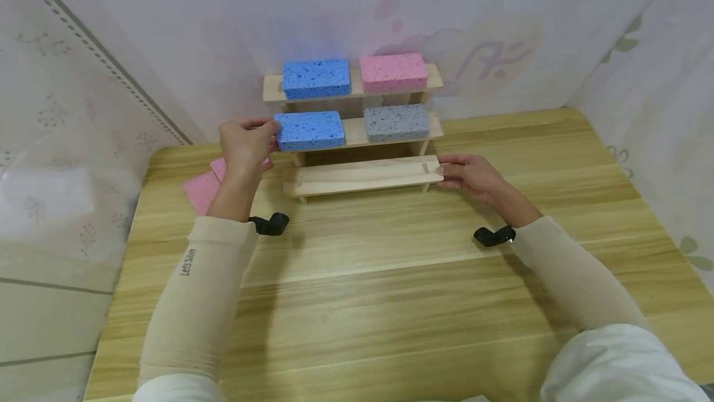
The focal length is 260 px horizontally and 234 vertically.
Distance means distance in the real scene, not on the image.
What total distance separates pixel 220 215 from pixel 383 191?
0.299m

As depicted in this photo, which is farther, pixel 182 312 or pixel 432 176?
pixel 432 176

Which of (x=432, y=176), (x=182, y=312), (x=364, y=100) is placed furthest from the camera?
(x=364, y=100)

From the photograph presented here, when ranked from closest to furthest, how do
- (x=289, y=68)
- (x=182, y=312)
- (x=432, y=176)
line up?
(x=182, y=312) < (x=289, y=68) < (x=432, y=176)

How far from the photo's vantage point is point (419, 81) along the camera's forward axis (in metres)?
0.417

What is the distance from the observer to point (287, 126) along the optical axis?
419mm

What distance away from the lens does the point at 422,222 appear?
0.502 meters

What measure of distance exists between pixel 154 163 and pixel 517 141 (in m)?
0.793

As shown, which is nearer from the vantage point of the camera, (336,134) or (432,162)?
(336,134)

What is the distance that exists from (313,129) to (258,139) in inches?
4.13

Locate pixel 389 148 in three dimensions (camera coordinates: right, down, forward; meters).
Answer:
(0.056, -0.130, 0.582)

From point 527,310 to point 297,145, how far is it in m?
0.483

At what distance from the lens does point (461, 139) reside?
1.950 ft

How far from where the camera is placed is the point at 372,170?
0.498 meters

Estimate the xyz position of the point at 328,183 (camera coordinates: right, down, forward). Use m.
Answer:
(-0.066, -0.035, 0.483)

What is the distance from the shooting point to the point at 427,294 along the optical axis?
0.441 meters

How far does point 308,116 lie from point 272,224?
21.0 centimetres

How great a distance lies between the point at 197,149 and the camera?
22.50 inches

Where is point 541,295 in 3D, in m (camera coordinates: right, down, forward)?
(0.299, 0.178, 0.440)

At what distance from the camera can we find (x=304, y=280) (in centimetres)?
45.3

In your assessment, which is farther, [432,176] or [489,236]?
[432,176]

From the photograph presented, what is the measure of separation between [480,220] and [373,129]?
0.284m

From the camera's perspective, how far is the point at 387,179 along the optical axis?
491 millimetres
